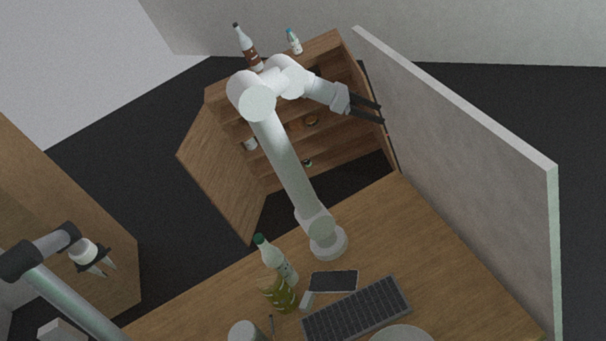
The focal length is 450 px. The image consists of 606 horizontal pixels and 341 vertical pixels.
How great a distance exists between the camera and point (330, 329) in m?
1.23

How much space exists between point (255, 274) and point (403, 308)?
0.52 metres

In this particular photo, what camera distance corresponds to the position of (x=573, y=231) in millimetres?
2135

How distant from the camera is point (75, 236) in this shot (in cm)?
125.3

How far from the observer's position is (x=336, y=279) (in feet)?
4.42

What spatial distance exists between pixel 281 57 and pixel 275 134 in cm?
21.8

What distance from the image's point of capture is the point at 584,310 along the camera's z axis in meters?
1.89

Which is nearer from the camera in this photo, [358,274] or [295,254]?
[358,274]

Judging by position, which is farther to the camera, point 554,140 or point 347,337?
point 554,140

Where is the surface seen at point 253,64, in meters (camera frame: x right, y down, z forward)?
(-0.289, -0.615, 2.625)

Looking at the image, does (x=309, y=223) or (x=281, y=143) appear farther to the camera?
(x=309, y=223)

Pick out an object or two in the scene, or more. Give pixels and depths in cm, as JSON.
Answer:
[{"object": "block", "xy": [307, 302], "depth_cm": 130.7}, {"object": "keyboard", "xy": [358, 312], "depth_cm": 123.3}, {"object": "jar", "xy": [276, 290], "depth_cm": 125.5}, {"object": "bottle", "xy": [276, 260], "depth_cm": 131.1}]

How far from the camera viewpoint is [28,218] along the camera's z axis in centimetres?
233.9

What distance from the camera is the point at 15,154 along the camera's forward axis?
2.48 metres

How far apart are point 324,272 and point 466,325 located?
43.5 centimetres

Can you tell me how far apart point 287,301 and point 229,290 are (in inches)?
10.71

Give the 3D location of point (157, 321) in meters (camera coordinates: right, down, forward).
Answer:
(-0.489, 0.505, 1.515)

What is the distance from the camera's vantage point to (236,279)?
1507mm
